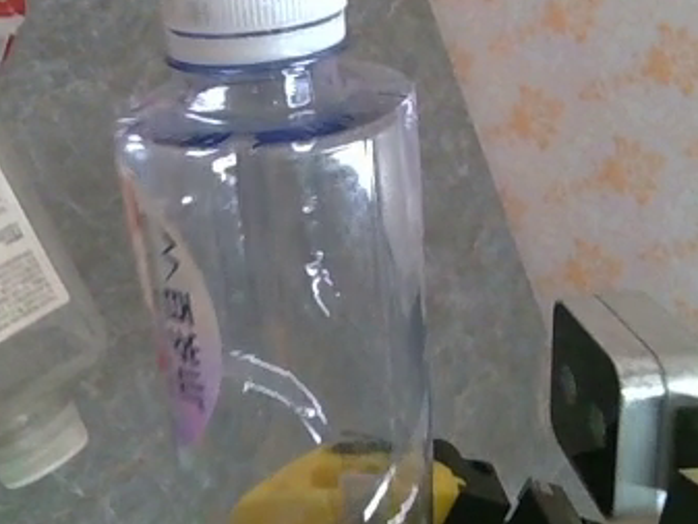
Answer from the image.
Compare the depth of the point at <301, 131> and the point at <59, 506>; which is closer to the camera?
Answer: The point at <301, 131>.
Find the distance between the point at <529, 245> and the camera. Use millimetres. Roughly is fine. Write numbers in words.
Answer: Seven hundred forty-five millimetres.
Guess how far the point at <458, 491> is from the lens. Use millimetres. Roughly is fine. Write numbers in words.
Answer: Two hundred thirty-one millimetres.
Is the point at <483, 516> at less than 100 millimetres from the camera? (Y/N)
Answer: N.
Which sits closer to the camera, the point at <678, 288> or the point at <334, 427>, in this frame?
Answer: The point at <334, 427>.
